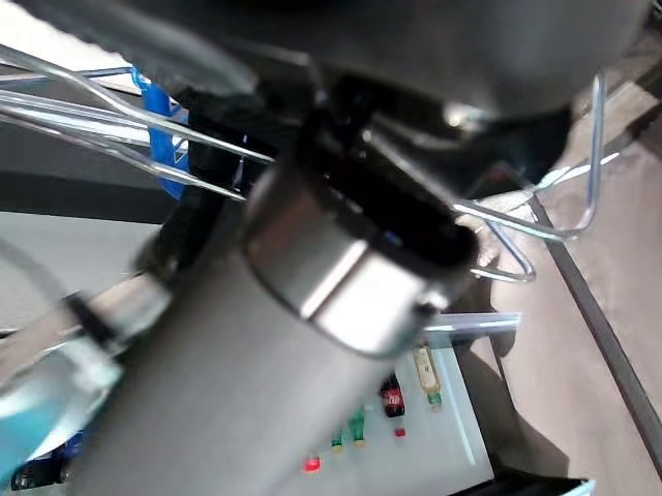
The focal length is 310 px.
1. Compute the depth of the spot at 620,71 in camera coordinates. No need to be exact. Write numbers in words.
seventy-one centimetres
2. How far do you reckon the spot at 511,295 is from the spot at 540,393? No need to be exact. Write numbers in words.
thirty-four centimetres
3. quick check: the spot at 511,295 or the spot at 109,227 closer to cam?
the spot at 109,227
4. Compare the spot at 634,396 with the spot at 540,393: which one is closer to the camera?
the spot at 634,396
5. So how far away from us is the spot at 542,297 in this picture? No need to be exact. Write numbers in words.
one hundred six centimetres
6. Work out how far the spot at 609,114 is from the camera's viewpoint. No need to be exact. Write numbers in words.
seventy-seven centimetres
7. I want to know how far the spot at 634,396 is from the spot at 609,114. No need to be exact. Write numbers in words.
seventy-four centimetres
